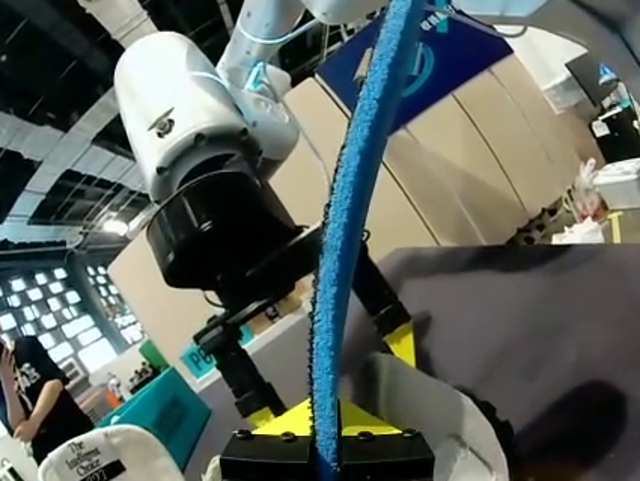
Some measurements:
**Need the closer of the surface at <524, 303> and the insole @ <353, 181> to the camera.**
insole @ <353, 181>

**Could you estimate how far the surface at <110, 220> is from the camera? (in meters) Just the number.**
6.346

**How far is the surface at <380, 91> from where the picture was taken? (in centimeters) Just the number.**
6.7

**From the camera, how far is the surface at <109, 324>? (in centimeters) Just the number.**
583.0

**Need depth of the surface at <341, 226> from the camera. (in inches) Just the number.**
2.9

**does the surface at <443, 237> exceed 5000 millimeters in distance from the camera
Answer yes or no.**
no

